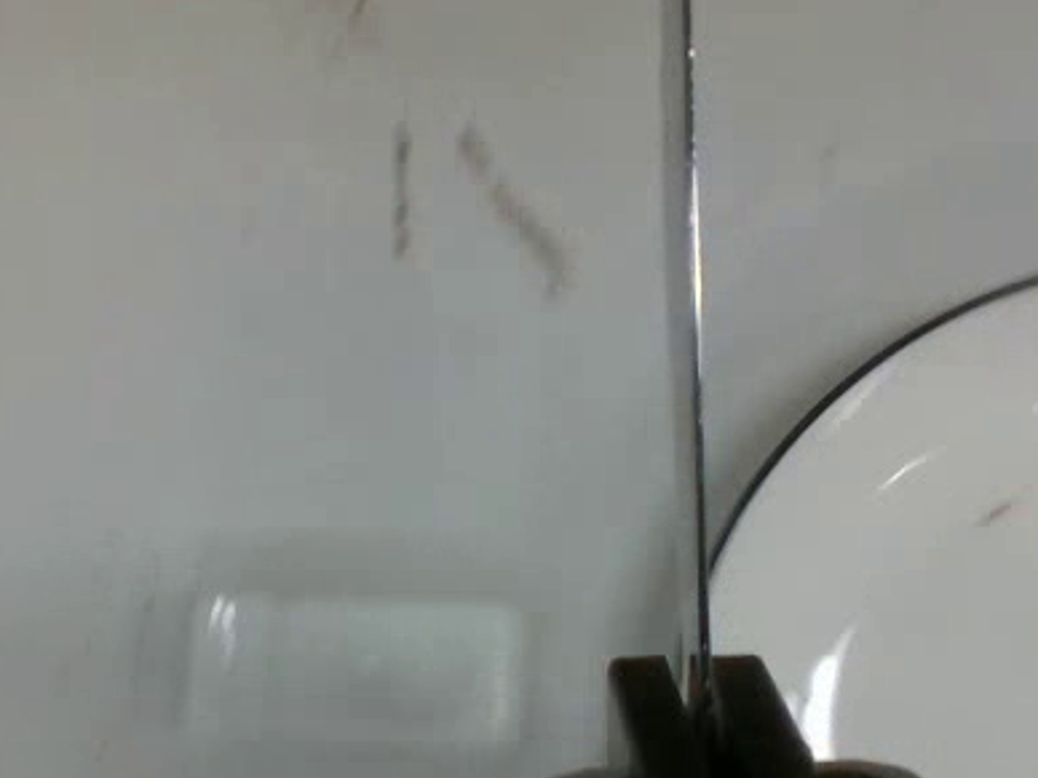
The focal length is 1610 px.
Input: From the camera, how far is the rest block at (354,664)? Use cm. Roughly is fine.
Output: 36 cm
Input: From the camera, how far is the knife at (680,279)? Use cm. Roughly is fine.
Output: 36 cm
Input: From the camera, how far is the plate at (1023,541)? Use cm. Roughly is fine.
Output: 33 cm
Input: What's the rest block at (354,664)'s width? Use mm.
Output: 32 mm
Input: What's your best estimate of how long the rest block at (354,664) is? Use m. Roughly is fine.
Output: 0.08 m
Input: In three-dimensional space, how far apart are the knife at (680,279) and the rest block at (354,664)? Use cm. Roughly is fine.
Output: 11 cm
